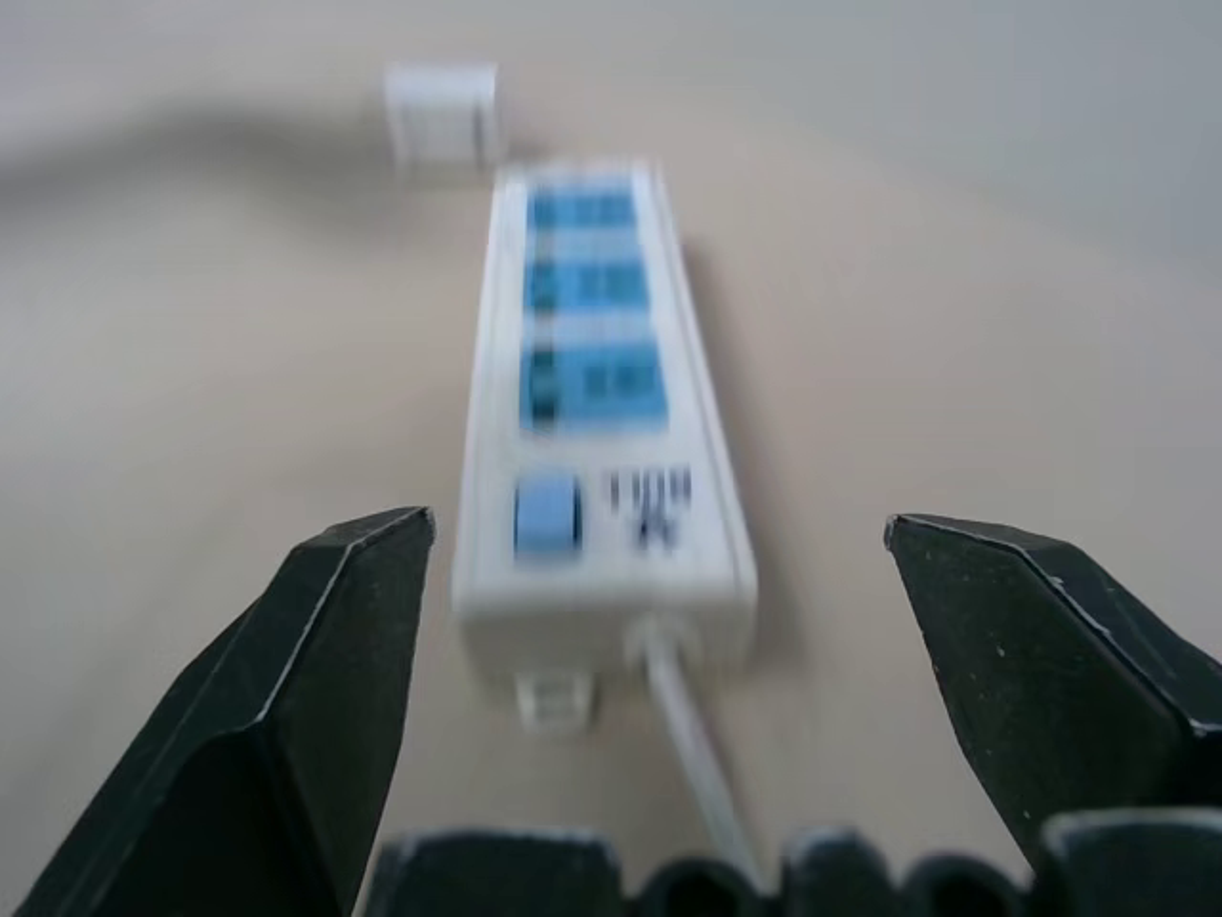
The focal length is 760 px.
### If you need the longer item, which of the power strip or the blue switch should you not choose?
[a] the blue switch [b] the power strip
[a]

### If held right in front of the wrist camera, which would block less of the view, the power strip or the blue switch?
[a] the power strip [b] the blue switch
[b]

